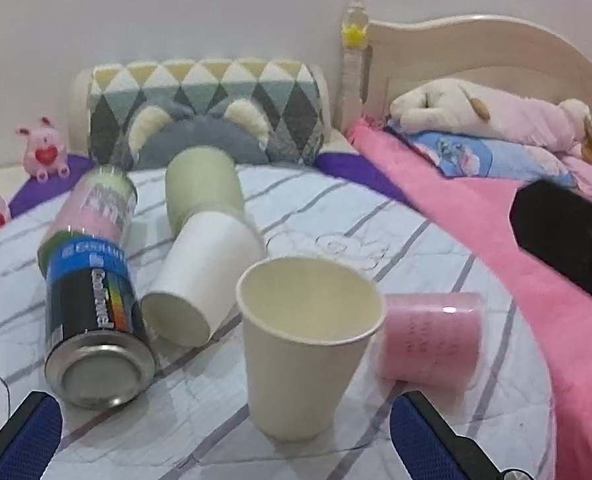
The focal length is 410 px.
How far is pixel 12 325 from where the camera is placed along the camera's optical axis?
0.251 m

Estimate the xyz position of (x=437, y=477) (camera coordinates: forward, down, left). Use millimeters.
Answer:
(81, 54, -36)

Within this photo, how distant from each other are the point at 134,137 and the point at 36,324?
79.1 cm

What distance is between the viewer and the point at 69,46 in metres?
1.020

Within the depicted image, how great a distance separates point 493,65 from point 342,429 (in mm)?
1523

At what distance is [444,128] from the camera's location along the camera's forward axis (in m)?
1.144

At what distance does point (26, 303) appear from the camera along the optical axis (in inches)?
10.81

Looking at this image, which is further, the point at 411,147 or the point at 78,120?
the point at 411,147

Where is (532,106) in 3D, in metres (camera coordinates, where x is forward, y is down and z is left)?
(1.297, -0.508, -0.902)

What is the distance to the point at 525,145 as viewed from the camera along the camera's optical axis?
1.229 meters

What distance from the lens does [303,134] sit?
3.691 ft

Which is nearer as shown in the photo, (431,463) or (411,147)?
(431,463)

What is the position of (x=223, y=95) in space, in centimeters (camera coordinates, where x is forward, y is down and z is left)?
(106.2, -40.0, 18.5)

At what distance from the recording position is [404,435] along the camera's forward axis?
100mm

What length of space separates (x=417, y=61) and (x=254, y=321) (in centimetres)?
134.1

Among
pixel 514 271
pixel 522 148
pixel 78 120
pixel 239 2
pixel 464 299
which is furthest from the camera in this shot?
pixel 522 148

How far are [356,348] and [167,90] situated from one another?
103.6 centimetres

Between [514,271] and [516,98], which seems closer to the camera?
[514,271]

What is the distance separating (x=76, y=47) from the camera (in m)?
1.029

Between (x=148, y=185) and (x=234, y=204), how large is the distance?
7.27 inches

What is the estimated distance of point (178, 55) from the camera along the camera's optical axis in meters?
1.131

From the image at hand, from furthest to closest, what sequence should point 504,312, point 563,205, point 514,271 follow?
point 514,271 → point 504,312 → point 563,205

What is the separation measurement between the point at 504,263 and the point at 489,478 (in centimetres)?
72.6
